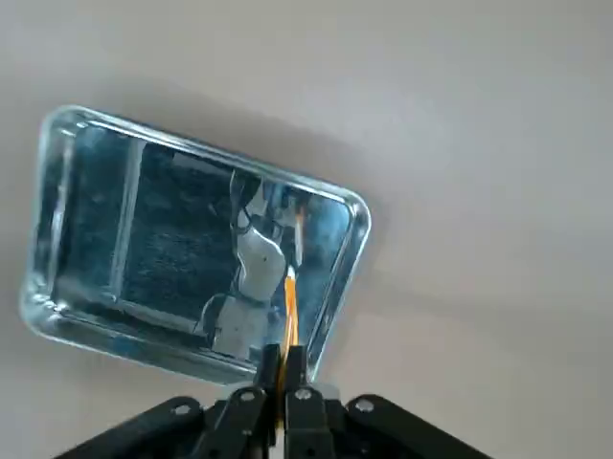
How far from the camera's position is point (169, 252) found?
1.076 feet

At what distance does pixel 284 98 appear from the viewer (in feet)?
0.972

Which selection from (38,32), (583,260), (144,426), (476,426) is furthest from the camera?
(476,426)

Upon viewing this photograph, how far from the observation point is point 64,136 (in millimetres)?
292

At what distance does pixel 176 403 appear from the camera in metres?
0.102

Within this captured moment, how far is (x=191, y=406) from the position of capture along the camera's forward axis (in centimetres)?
10.3

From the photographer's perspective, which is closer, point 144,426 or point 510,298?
point 144,426

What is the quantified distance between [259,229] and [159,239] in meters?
0.089

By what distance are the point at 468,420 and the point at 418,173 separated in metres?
0.252

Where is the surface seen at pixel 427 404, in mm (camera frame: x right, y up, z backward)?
(118, -170, -362)

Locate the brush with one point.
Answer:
(290, 310)

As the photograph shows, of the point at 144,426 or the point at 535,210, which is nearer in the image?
the point at 144,426

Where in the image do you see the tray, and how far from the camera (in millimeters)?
[192, 239], 324 millimeters

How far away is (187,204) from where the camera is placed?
0.316m

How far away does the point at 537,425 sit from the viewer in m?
0.365

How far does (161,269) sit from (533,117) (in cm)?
33.9

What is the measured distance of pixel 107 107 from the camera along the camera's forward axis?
29.9 centimetres

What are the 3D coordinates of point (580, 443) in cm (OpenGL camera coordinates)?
(27.2, -21.2, -36.9)

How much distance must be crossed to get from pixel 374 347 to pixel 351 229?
11.8 centimetres
